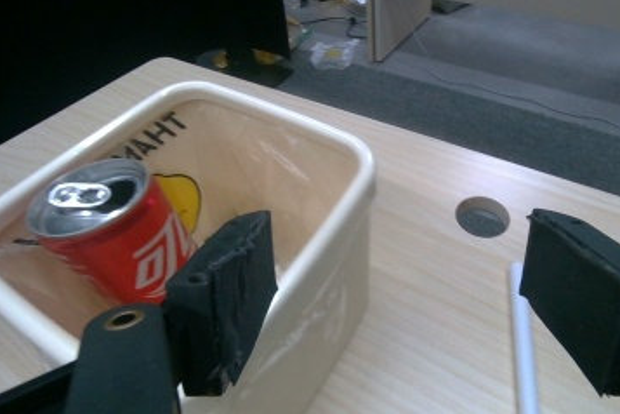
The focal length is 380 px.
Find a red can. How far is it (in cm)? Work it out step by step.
Position in the image: (110, 232)
Edge pixels: (79, 272), (154, 178)
Apparent size = √((154 - 79)² + (272 - 178)²) = 120 px
Physical size ≈ 5.5 cm
Distance = focal length × physical size / apparent size = 380 × 5.5 / 120 = 17.4 cm
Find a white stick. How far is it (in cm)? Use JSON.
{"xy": [521, 343], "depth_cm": 27.1}
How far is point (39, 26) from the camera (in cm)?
101.2
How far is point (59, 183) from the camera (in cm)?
18.2
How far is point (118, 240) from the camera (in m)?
0.174
